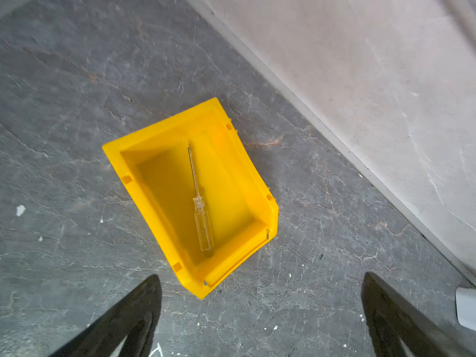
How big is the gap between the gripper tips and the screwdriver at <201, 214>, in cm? 19.6 centimeters.
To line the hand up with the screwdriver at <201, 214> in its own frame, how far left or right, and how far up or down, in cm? Left: 7.9 centimeters, then down: 7.8 centimeters.
